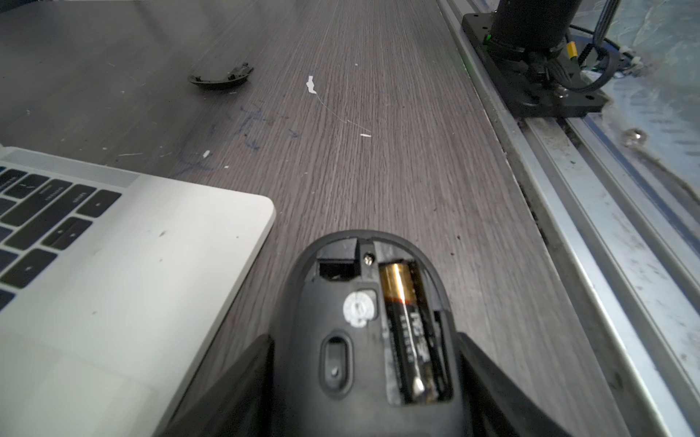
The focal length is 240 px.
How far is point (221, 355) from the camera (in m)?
0.099
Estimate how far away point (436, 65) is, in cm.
25.4
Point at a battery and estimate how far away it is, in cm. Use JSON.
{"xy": [412, 352], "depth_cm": 7.5}
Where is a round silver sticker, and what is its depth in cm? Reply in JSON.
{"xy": [358, 305], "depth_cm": 8.1}
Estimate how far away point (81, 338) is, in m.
0.099
